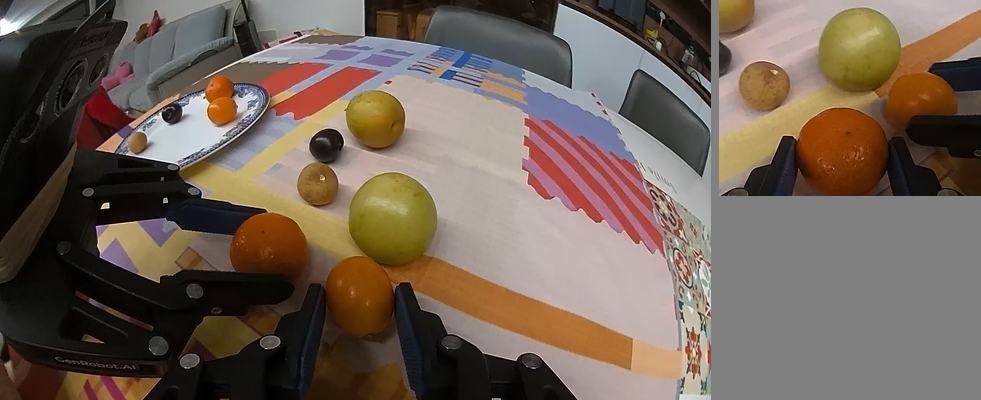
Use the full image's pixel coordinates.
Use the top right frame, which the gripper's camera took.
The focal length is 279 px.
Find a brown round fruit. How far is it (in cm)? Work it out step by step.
Pixel: (763, 85)
Opposite edges: (738, 86), (790, 86)
Size in pixels = 790 - 738 = 52 px
Real size ≈ 2.9 cm
Distance from the camera = focal length * real size / size in pixels = 279 * 2.9 / 52 = 15.6 cm
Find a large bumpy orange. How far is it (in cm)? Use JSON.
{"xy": [842, 153], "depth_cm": 10.3}
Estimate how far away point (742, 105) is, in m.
0.158
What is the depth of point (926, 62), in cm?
19.0
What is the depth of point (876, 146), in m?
0.109
